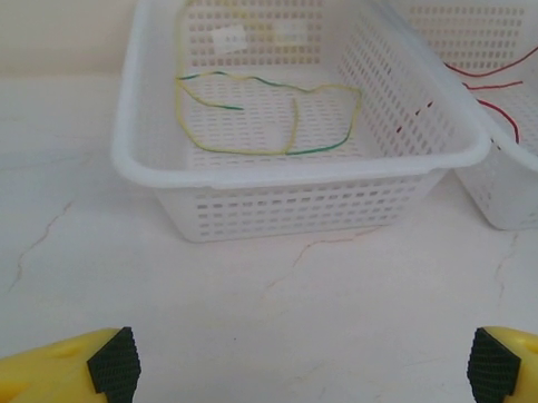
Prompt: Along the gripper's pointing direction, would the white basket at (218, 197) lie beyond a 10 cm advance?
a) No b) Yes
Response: b) Yes

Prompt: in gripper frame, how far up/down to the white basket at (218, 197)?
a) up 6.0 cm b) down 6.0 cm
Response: b) down 6.0 cm

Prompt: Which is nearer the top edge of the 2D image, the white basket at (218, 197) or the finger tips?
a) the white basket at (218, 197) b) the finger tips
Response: a) the white basket at (218, 197)

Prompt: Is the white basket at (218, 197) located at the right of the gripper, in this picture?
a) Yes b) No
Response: b) No

